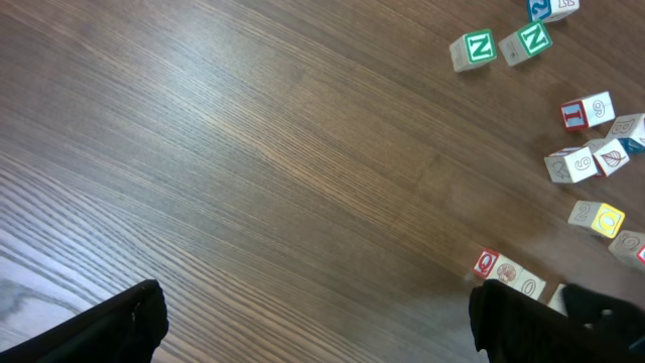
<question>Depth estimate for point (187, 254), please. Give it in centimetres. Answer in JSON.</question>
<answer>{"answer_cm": 33.3}</answer>
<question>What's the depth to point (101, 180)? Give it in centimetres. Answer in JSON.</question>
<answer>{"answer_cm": 32.3}</answer>
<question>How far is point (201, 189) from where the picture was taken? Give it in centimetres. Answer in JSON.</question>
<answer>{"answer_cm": 33.2}</answer>
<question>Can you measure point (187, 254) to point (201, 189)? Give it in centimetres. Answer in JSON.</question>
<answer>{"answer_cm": 6.8}</answer>
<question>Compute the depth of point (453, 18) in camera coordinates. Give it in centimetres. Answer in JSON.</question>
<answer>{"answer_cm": 34.9}</answer>
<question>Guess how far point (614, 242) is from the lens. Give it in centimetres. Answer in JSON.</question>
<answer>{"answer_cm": 37.0}</answer>
